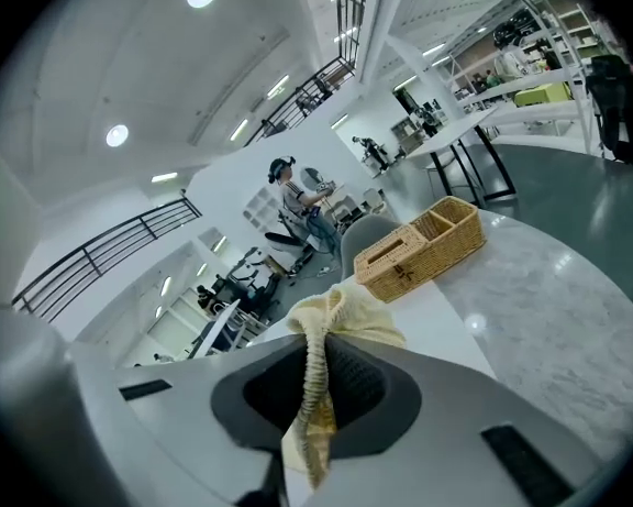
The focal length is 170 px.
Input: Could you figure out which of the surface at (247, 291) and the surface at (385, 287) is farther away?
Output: the surface at (247, 291)
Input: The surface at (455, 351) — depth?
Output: around 0.21 metres
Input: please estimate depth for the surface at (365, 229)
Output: around 0.77 metres
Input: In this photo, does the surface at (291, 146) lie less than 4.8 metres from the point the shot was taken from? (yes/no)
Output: yes
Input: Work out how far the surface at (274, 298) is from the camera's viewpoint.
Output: around 3.13 metres
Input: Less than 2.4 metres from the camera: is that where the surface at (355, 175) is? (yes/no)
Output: no
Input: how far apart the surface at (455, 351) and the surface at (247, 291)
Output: around 3.24 metres
